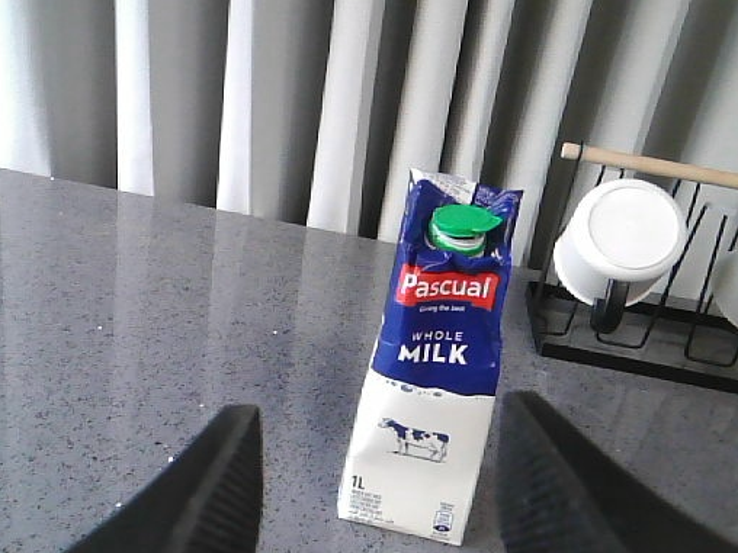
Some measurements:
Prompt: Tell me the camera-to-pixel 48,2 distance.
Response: 74.8 cm

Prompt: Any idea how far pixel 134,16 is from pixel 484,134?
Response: 37.5 cm

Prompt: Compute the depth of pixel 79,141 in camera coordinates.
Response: 82.6 cm

